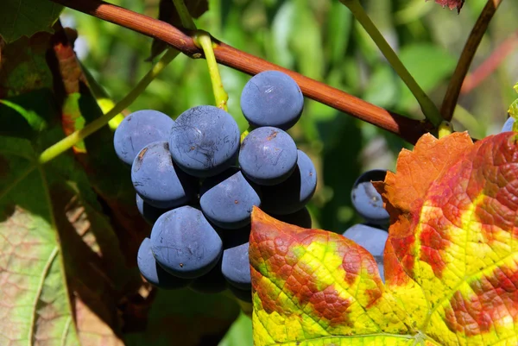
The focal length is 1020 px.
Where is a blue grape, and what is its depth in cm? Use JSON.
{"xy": [186, 242], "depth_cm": 21.7}
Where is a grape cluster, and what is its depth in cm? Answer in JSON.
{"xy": [216, 183], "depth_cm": 21.9}
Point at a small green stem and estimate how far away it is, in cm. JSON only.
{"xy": [110, 114], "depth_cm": 24.2}
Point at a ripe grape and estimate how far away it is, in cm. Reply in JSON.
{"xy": [205, 141], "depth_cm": 21.2}
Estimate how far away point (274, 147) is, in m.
0.212
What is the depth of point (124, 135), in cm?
23.2
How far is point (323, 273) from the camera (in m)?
0.205
